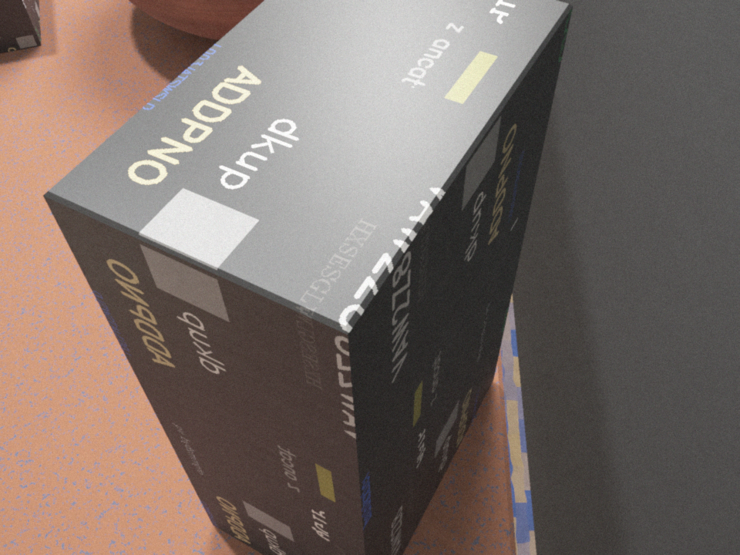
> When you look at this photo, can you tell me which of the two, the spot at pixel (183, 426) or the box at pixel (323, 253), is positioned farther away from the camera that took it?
The spot at pixel (183, 426) is deeper.
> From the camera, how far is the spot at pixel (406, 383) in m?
Its depth is about 0.157 metres.
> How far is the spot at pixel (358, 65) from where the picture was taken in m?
Depth: 0.149 metres.
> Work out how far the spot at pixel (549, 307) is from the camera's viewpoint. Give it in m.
I'd say 0.965 metres.
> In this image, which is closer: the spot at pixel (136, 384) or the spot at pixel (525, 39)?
That would be the spot at pixel (525, 39).
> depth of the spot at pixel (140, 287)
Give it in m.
Roughly 0.137 metres.
